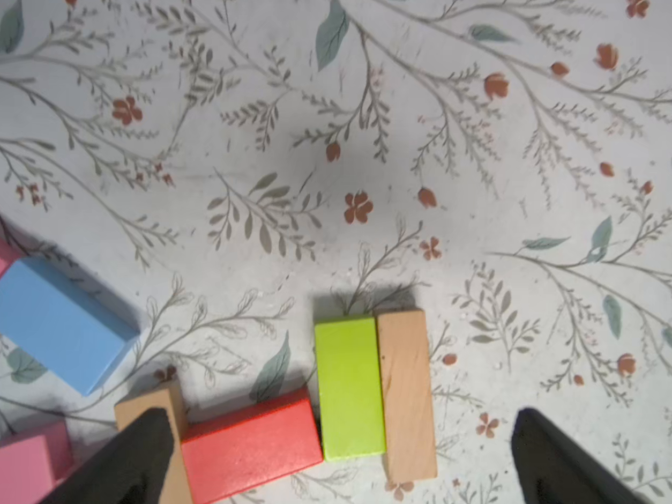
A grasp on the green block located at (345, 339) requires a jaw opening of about 30 millimeters.
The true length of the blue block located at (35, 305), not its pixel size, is 62 millimeters.
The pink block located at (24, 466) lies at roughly 155 millimeters from the camera.
